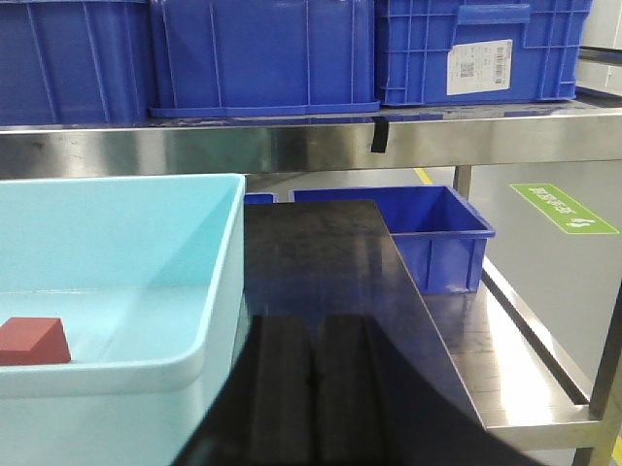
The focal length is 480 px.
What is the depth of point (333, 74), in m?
0.727
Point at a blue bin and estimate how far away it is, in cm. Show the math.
Position in the image: (519, 57)
Edge pixels: (376, 52), (577, 52)
Size in the image = 577 - 376 = 201 px
Actual size ~ 30.4 cm
Distance = focal length * actual size / size in the image = 480 * 30.4 / 201 = 72.6 cm
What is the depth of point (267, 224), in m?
0.581
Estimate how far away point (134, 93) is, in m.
0.654
